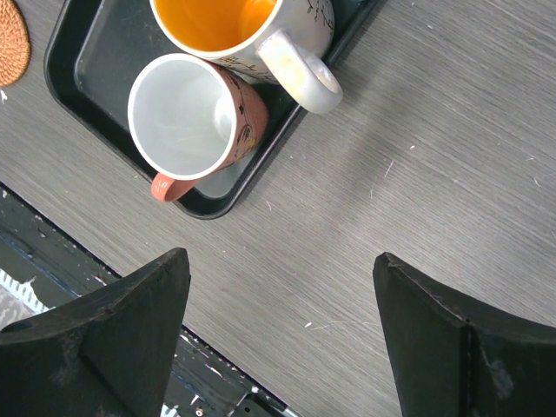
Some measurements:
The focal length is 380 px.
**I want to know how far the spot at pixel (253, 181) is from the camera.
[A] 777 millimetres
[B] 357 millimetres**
B

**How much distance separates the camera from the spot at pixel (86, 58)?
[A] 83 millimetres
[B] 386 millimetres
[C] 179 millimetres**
B

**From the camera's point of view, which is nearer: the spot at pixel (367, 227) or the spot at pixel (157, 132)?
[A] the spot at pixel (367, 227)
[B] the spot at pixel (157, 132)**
B

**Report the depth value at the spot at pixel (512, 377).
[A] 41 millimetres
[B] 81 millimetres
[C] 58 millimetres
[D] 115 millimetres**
C

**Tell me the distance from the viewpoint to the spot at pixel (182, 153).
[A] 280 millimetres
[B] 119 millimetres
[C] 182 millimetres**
A

